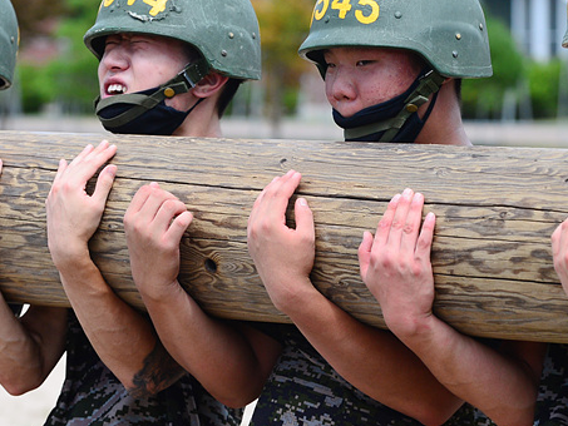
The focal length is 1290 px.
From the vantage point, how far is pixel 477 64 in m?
3.43

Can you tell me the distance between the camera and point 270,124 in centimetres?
2490

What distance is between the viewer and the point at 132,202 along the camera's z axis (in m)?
3.15

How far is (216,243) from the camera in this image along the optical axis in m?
3.14

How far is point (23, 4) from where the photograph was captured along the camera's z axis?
26591 millimetres

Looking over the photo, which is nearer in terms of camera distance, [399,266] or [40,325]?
[399,266]

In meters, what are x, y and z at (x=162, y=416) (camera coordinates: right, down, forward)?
(-0.33, 0.55, 3.47)

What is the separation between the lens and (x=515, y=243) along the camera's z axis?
2790 mm

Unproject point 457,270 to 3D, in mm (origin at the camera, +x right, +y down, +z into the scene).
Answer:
(383, 126, 2851)

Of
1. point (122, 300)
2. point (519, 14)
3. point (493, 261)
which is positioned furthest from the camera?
point (519, 14)

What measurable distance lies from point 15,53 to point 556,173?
2271 mm

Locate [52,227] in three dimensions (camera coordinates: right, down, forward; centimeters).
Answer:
(-57, 4, 321)

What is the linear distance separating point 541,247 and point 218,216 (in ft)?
2.64

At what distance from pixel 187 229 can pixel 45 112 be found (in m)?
25.3

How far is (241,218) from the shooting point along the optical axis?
310 centimetres

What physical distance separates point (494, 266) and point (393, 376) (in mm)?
435

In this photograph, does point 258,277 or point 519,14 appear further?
point 519,14

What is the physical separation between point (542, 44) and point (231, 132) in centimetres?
649

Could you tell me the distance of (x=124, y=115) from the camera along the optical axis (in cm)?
358

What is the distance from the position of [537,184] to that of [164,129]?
48.3 inches

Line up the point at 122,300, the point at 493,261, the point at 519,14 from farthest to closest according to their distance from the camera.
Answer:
the point at 519,14
the point at 122,300
the point at 493,261

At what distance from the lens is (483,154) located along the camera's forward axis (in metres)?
2.93

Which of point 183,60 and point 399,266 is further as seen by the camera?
point 183,60
